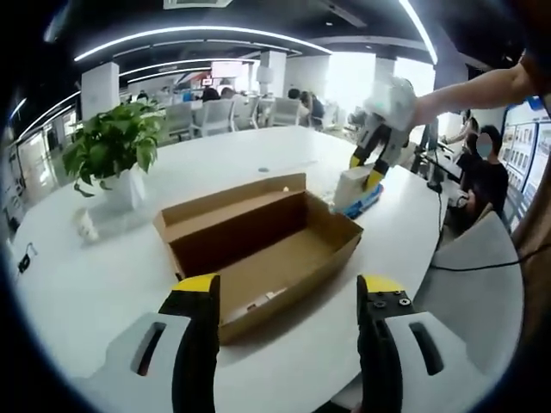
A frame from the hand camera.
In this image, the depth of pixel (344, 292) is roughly 28.6 cm.
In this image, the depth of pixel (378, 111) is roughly 21.3 cm.
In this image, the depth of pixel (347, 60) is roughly 401.4 cm.
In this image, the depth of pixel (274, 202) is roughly 34.6 cm.
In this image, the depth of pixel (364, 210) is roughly 49.5 cm.
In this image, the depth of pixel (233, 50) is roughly 440.6 cm.
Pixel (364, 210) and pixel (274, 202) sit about 29.5 cm from each other.
